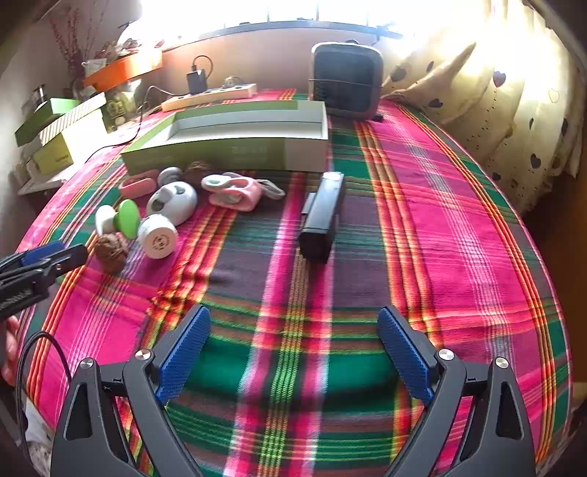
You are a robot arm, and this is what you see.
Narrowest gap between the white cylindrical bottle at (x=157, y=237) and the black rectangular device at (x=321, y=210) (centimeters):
8.3 centimeters
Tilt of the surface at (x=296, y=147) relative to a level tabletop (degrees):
89°
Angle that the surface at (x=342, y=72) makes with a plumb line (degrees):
6°
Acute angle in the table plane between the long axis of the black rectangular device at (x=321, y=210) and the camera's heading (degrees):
17°
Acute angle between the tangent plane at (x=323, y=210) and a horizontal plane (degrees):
7°
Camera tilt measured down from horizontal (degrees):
48°
